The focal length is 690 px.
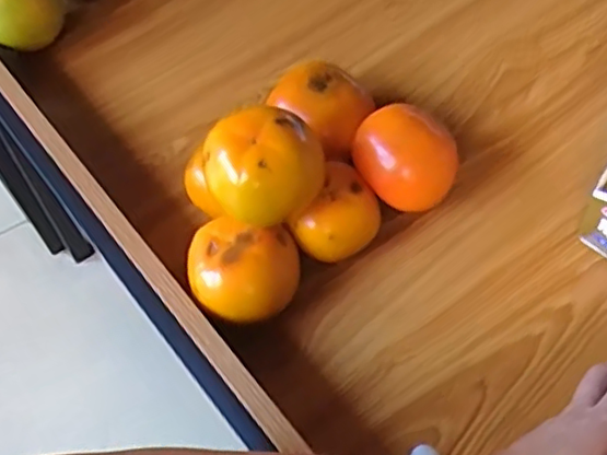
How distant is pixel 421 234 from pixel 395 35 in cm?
22.0

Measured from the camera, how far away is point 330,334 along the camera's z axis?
1.679 feet

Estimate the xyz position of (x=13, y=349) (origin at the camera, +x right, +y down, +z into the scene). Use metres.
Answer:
(-0.556, 0.238, 1.432)

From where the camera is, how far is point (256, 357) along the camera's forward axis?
51.1 cm

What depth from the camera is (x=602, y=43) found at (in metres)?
0.61

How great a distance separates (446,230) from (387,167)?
0.08 meters

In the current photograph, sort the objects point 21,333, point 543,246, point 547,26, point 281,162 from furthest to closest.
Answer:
point 21,333 > point 547,26 > point 543,246 > point 281,162

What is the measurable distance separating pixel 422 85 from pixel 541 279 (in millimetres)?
213

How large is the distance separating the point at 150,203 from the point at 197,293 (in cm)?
13.5

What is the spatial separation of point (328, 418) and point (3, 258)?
3.556ft

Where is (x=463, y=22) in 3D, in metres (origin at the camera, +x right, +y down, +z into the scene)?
(0.152, -0.196, 0.647)

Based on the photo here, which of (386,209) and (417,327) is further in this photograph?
(386,209)

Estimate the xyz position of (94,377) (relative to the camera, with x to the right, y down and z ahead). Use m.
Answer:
(-0.409, 0.300, 1.438)

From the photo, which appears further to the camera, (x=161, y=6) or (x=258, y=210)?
(x=161, y=6)

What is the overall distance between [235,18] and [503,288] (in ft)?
1.23

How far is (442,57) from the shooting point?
624mm

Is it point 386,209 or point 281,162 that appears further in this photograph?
point 386,209

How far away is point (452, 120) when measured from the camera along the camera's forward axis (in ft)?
1.92

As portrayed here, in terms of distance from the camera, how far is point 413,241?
54.0 centimetres

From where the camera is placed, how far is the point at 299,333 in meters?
0.51

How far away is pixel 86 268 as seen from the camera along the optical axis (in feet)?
4.53

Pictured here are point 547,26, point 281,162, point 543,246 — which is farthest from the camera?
point 547,26

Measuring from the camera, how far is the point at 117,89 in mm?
682
